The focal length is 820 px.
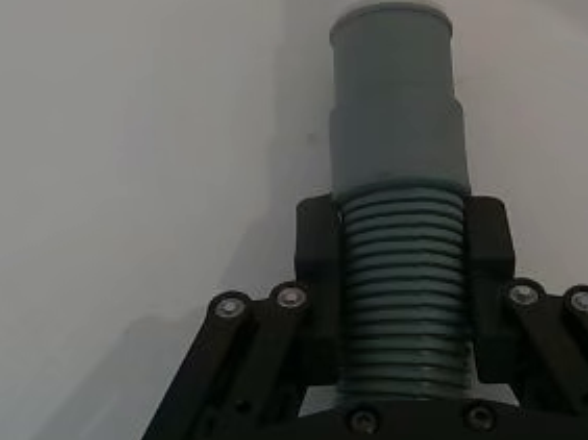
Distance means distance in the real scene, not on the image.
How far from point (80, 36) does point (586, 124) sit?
0.387 ft

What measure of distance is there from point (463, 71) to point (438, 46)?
21 mm

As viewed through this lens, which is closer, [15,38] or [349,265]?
[349,265]

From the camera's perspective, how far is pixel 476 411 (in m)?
0.112

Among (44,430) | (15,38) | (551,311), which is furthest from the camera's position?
(15,38)

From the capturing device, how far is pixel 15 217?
0.582ft

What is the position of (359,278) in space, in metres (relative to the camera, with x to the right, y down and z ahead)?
(0.012, 0.010, 0.151)

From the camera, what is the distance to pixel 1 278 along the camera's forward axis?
0.567ft

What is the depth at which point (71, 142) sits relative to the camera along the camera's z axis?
18.3 centimetres

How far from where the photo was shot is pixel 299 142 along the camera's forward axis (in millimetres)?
180

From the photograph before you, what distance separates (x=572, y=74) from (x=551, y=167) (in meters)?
0.025

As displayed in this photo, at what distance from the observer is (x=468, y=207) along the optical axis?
15.3 cm

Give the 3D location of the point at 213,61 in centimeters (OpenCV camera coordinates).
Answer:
(-1.8, -3.7, 18.9)

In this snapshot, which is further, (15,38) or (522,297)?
(15,38)

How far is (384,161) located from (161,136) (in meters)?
0.055

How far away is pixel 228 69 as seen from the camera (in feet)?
0.616

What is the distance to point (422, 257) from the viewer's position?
149mm

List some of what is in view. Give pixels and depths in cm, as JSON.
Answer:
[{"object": "white table", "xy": [26, 51], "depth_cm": 19.2}, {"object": "straight pipe", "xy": [401, 282], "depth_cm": 14.8}]
